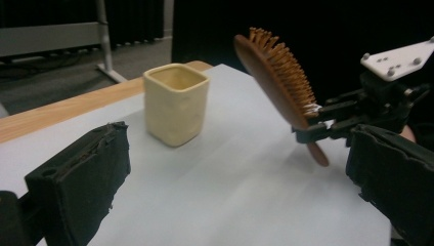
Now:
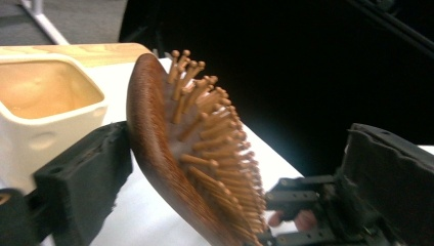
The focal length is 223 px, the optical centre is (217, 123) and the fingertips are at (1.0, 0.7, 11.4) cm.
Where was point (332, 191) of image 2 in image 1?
[363, 94]
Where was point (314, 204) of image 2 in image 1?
[354, 107]
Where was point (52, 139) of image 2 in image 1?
[188, 102]
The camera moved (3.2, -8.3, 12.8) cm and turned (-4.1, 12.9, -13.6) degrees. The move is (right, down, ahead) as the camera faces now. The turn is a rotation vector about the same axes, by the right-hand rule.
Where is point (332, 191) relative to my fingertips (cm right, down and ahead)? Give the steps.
In image 1: (363, 94)
Lens distortion: small
Corrected for the turn = (363, 94) rotated by (4.1, -12.9, 13.6) degrees = (305, 108)
Shift in y = 108 - 191 = -83 px
Pixels from centre = 108 - 123 = -15 px
Depth = (focal length × move down - pixels from centre × move ahead) / shift = (223 × (-8.3) - (-15) × 12.8) / (-83) = (-1850.9 - (-192)) / (-83) = -1658.9 / (-83) = 20.0 cm
Right of the camera = (x - centre x) × depth / focal length = (332 - 217) × 20.0 / 223 = 10.3 cm
Down from the camera = (y - centre y) × depth / focal length = (191 - 123) × 20.0 / 223 = 6.1 cm
Offset = (right, down, depth) - fingertips = (10.3, 6.1, 20.0) - (1.0, 0.7, 11.4) = (9.3, 5.4, 8.6) cm
Would closing now pinch that exact spot? no
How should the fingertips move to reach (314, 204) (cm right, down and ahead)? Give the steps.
In image 1: (354, 107)
Lens distortion: small
Corrected for the turn = (354, 107) rotated by (4.1, -12.9, 13.6) degrees = (295, 117)
Shift in y = 117 - 204 = -87 px
Pixels from centre = 117 - 123 = -6 px
Depth = (focal length × move down - pixels from centre × move ahead) / shift = (223 × (-8.3) - (-6) × 12.8) / (-87) = (-1850.9 - (-76.8)) / (-87) = -1774.1 / (-87) = 20.4 cm
Right of the camera ≈ 9.0 cm
Down from the camera ≈ 7.4 cm
Offset = (right, down, depth) - fingertips = (9.0, 7.4, 20.4) - (1.0, 0.7, 11.4) = (8.0, 6.7, 9.0) cm
Would closing now pinch that exact spot? no
